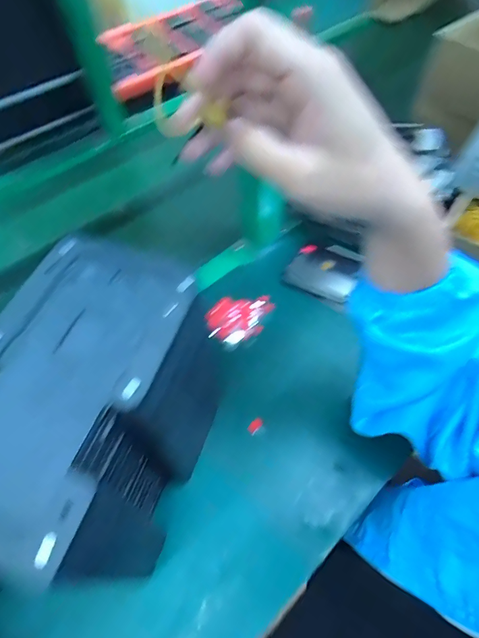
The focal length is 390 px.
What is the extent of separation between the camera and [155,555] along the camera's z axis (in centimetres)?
35.4

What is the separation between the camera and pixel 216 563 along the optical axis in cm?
36.1

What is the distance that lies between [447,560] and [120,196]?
0.594 metres

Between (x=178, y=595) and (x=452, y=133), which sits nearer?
(x=178, y=595)

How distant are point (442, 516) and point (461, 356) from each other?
5.09 inches

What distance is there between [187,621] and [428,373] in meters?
0.290

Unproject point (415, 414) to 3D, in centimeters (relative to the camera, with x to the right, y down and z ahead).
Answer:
(14.6, 7.9, 32.3)

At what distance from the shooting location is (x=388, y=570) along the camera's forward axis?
33.0 centimetres

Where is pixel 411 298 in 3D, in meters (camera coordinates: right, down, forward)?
(0.123, -0.015, 0.278)

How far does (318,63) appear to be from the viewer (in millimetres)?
199

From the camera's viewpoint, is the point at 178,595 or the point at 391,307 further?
the point at 178,595

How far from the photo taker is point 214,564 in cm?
36.1

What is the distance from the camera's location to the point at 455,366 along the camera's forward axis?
0.294m

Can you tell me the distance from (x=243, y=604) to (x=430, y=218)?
351 millimetres

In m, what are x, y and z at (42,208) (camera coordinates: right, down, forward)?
(-0.320, -0.179, 0.631)

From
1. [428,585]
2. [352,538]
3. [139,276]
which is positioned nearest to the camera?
[139,276]

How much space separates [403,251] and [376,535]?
0.281 m

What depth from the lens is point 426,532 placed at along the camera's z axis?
316 mm

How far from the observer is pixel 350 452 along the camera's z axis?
428 millimetres

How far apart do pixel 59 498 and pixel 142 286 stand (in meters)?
0.133

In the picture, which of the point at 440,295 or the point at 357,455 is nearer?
the point at 440,295

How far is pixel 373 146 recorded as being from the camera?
22.2 cm

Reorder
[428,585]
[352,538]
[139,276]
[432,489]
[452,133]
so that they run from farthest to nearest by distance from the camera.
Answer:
[452,133] → [352,538] → [432,489] → [428,585] → [139,276]
